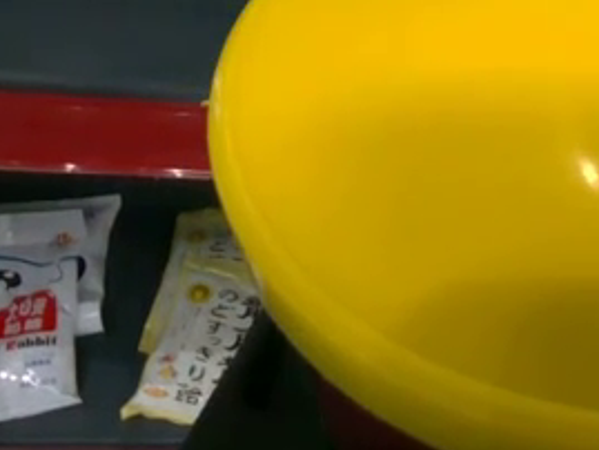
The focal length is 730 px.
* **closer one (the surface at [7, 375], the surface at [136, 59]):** the surface at [136, 59]
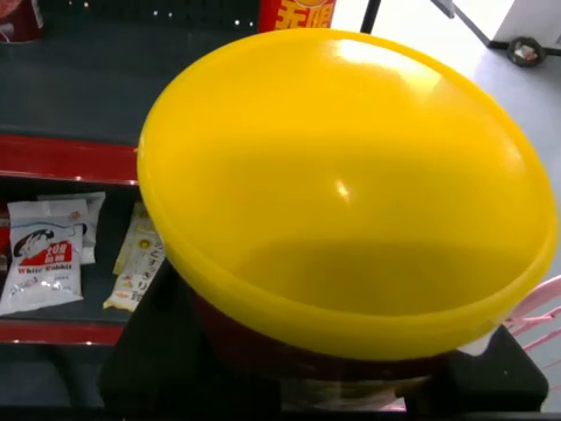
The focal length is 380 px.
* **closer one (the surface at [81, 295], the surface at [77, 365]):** the surface at [81, 295]
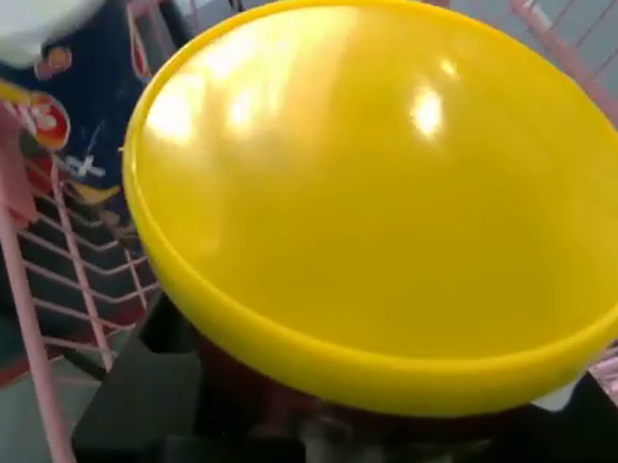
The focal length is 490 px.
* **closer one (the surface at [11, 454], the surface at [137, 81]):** the surface at [137, 81]
